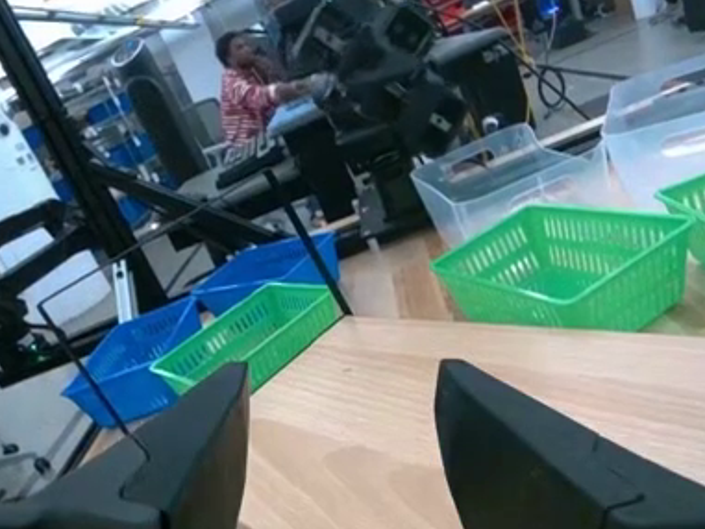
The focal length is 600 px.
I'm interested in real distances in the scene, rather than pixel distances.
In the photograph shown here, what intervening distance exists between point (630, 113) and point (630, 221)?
0.303 meters

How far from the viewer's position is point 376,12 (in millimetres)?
580

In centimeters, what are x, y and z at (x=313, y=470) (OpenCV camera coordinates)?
(-2.2, 11.4, 32.8)

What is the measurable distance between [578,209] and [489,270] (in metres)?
0.082

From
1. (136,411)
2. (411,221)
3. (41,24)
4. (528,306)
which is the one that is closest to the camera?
(528,306)

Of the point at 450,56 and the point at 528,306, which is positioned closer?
the point at 528,306

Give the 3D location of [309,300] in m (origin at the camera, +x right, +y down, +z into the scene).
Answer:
(-0.042, 0.035, 0.574)

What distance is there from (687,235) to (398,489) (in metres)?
0.250

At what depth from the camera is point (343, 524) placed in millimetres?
281

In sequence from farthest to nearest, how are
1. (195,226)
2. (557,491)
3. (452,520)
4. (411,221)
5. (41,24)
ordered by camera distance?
(41,24) > (195,226) > (411,221) > (452,520) > (557,491)

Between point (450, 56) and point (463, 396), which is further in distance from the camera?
point (450, 56)

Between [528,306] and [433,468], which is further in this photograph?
[528,306]

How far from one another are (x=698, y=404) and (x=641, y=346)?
57mm

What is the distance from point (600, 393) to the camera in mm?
290

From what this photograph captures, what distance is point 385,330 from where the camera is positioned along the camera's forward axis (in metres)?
0.463

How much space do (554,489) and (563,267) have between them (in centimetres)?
46.0

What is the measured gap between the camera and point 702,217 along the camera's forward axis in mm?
405

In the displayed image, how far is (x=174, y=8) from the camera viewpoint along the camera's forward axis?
12.005 ft

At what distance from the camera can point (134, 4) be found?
140.49 inches

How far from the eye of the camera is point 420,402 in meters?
0.354

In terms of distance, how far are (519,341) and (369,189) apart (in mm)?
521

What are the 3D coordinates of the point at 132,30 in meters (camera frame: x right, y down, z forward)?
(-1.354, -1.435, 3.595)

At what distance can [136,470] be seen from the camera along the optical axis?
0.063 meters
